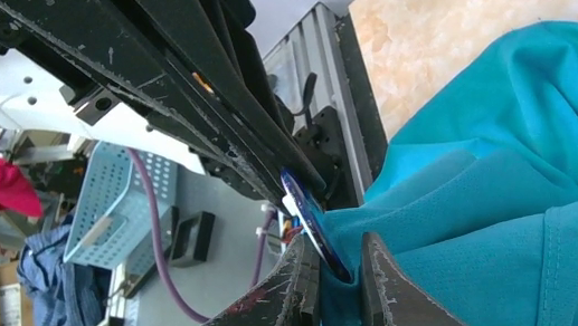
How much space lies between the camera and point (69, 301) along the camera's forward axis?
114.6 cm

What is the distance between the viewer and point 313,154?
506mm

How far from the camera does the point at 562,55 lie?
0.326m

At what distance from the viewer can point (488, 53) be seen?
0.392 m

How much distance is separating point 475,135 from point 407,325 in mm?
341

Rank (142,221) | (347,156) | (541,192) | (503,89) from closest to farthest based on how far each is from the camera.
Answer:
1. (541,192)
2. (503,89)
3. (347,156)
4. (142,221)

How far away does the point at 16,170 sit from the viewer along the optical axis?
2705 millimetres

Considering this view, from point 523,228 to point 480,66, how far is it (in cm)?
26.7

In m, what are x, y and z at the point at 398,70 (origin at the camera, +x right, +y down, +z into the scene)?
(0.118, -0.098, 0.508)

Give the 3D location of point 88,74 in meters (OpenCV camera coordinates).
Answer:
(-0.066, -0.030, 0.172)

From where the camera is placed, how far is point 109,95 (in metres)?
0.194

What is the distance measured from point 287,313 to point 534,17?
0.399 m

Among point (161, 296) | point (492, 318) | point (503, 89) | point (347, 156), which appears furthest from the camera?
point (161, 296)

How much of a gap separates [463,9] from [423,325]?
0.453m

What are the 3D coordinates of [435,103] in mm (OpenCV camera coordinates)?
(133, -54, 426)

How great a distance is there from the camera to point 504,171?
0.206 metres

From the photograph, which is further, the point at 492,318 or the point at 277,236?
the point at 277,236

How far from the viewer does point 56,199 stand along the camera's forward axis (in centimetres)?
360.0

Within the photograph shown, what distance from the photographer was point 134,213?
77.6 cm

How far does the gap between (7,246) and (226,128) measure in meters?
3.660

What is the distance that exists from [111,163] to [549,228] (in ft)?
3.151

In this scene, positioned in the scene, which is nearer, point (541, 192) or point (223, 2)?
point (223, 2)

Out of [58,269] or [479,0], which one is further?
[58,269]
